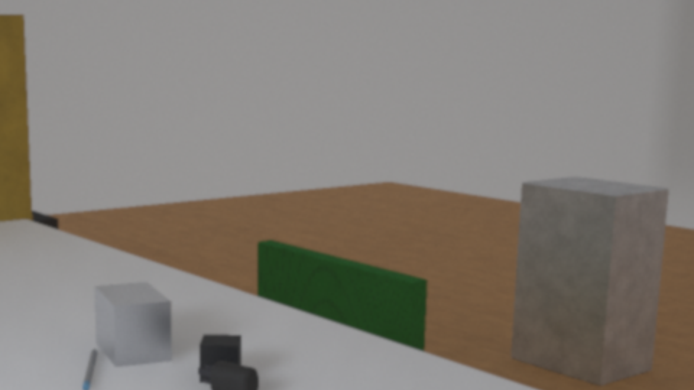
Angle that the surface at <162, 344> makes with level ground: 90 degrees
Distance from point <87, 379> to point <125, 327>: 0.08 metres
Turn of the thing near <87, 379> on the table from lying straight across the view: 80 degrees
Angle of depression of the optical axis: 8 degrees
